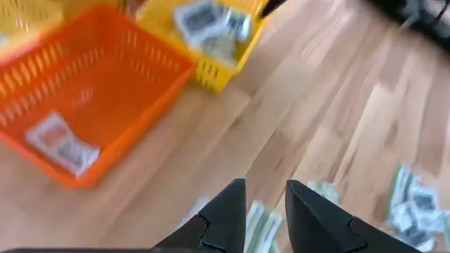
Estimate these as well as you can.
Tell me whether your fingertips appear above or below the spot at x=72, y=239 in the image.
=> Above.
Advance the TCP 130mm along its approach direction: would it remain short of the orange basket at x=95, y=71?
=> Yes.
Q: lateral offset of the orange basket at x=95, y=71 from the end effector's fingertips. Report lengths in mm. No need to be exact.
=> 159mm to the left.
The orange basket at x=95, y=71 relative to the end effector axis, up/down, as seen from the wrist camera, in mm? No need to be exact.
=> 30mm up.
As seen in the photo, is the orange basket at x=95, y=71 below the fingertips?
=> No.
